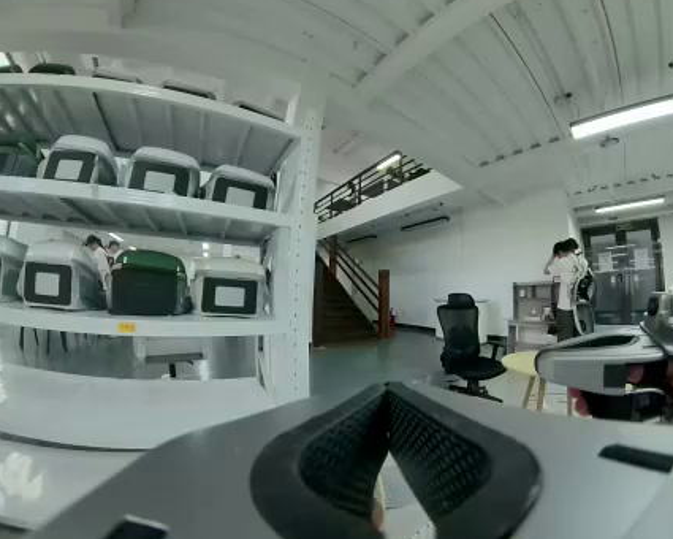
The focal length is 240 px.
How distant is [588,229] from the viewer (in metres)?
3.515

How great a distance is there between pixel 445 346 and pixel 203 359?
2143mm

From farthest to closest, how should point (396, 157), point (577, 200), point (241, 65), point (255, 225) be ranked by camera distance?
point (396, 157)
point (577, 200)
point (241, 65)
point (255, 225)

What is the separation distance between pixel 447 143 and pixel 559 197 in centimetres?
224.8

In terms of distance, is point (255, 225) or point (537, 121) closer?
point (255, 225)

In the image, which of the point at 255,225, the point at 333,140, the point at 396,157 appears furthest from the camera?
the point at 333,140

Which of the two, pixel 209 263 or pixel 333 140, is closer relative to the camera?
pixel 209 263

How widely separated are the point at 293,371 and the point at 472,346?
207.4cm

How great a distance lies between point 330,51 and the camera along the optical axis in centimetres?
149.9

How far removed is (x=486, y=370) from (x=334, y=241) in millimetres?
5029

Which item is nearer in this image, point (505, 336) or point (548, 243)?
point (548, 243)

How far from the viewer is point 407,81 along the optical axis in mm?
1671

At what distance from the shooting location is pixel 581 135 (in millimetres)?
1200

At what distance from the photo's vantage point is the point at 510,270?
11.125 feet

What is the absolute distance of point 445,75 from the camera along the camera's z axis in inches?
59.54

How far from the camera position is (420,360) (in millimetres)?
2800

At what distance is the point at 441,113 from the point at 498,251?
2778mm

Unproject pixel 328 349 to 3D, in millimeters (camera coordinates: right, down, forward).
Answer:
(-137, 1183, 3500)

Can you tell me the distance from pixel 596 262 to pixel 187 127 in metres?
6.747

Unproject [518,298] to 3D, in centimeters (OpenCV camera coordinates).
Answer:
(294.9, 51.1, 321.2)

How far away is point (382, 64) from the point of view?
4.887 feet

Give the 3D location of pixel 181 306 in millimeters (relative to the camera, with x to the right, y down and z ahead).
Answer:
(-643, 153, 939)

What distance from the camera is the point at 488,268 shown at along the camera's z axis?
3765 millimetres
